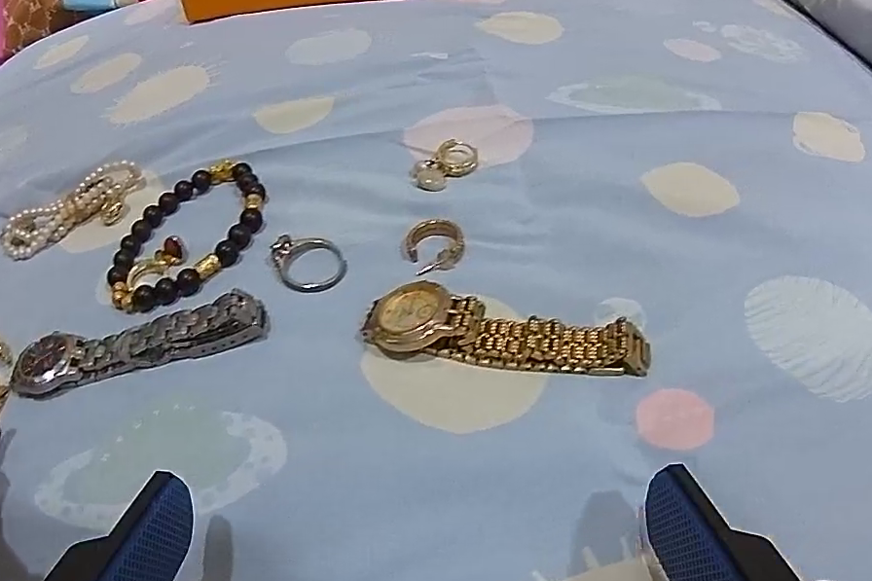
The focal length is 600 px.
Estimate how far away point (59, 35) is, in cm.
43.0
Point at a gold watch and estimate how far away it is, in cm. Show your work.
Position in the image: (419, 317)
Endpoints: (369, 313), (648, 346)
Span in the image = √((648 − 369)² + (346 − 313)²) = 281 px
Physical span ≈ 7.4 cm
Depth = focal length × physical span ÷ span in the image = 600 × 7.4 ÷ 281 = 15.8 cm
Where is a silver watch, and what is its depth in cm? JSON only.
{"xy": [57, 361], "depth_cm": 16.4}
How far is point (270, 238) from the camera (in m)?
0.196
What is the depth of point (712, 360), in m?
0.144
